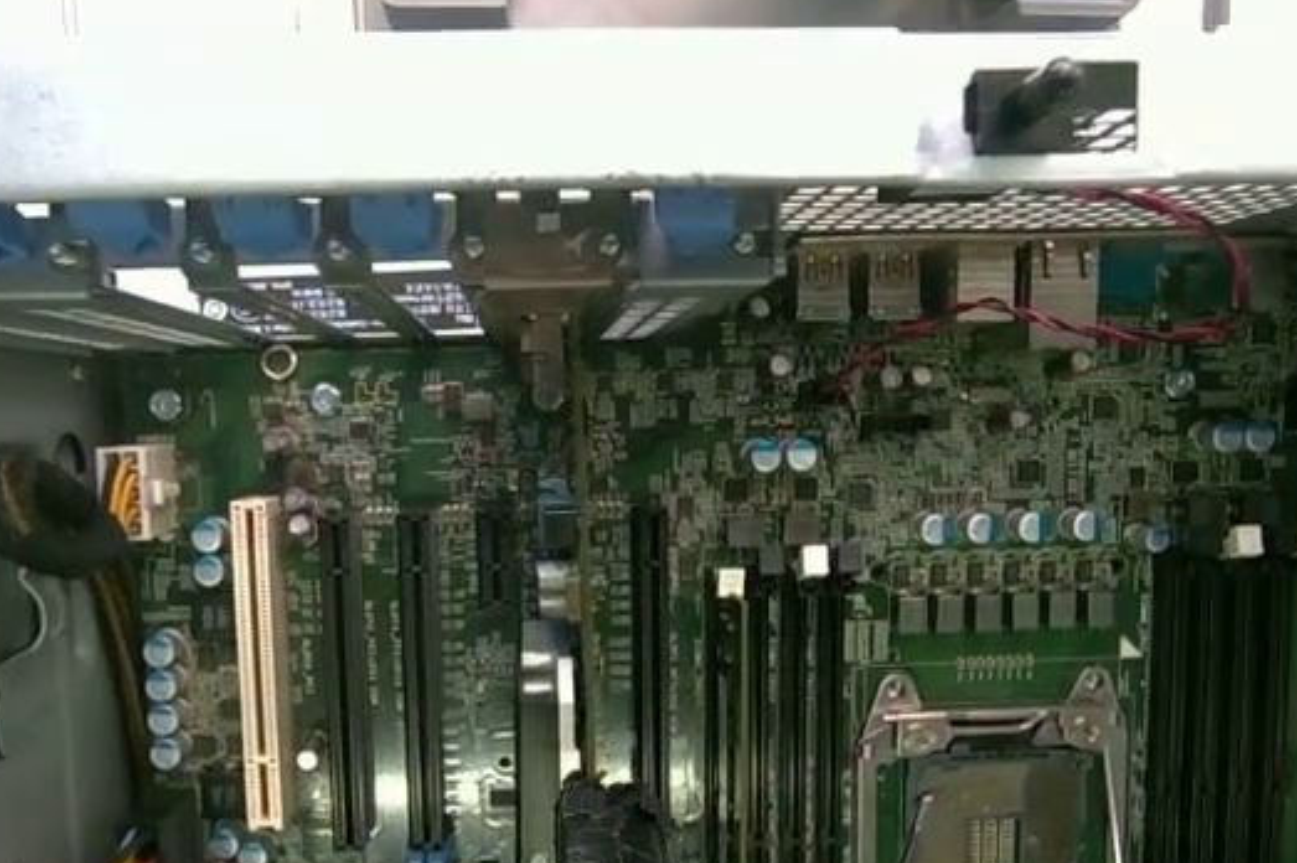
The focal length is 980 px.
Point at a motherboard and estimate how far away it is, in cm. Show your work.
Pixel: (812, 574)
Edges: (145, 602), (1154, 613)
Apparent size = sqrt((1154 - 145)**2 + (613 - 602)**2) = 1009 px
Real size ~ 27.5 cm
Depth = focal length * real size / apparent size = 980 * 27.5 / 1009 = 26.7 cm
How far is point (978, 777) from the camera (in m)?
0.269
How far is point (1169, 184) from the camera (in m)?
0.110
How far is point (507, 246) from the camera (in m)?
0.147
